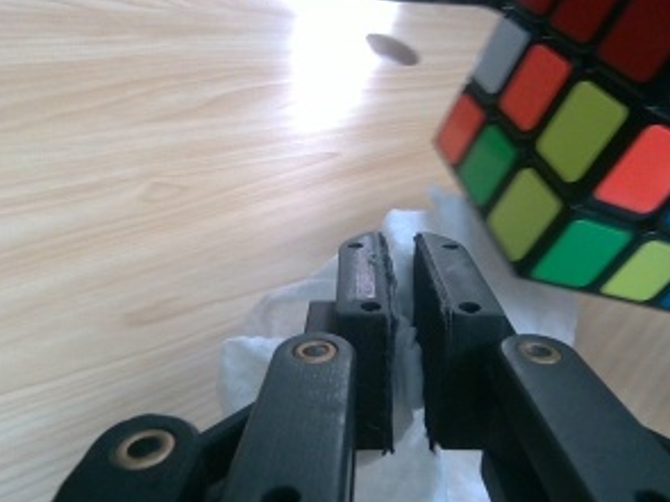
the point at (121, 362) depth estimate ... 16 centimeters.
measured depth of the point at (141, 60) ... 29 centimeters.
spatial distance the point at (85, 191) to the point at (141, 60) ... 11 centimeters.
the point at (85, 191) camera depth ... 21 centimeters.
